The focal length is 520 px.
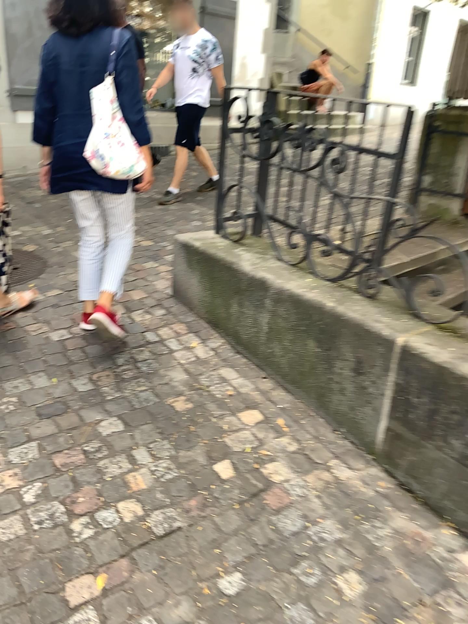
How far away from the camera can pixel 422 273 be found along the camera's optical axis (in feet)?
7.02

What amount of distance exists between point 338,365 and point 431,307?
1.43ft

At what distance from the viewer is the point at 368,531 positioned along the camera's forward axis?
176 centimetres

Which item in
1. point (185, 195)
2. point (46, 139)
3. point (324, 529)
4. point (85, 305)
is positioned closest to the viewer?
point (324, 529)

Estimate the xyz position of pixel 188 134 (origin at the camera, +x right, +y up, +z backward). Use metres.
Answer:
(-0.42, 1.57, -4.77)

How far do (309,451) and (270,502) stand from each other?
334mm

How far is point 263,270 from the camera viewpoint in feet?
8.24

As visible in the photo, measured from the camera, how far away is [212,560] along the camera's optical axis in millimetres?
1600

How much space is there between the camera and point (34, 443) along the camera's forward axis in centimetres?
196

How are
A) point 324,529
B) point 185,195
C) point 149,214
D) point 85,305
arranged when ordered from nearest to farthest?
point 324,529
point 85,305
point 149,214
point 185,195

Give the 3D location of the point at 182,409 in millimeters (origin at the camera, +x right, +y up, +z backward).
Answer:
(-218, -451, -2244)

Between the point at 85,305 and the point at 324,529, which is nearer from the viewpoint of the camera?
the point at 324,529

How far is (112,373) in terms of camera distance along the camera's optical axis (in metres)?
2.42

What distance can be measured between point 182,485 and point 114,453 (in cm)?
30

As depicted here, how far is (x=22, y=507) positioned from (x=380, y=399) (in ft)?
4.36

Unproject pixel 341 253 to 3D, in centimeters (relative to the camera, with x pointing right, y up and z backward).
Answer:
(54, 26, -260)

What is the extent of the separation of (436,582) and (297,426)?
0.79m

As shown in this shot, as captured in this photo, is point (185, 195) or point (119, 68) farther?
point (185, 195)

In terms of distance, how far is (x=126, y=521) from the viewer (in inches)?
66.5

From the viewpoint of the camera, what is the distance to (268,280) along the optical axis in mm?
2408

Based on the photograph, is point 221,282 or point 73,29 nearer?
point 73,29

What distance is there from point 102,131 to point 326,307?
119 cm

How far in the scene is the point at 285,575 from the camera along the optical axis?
158 cm
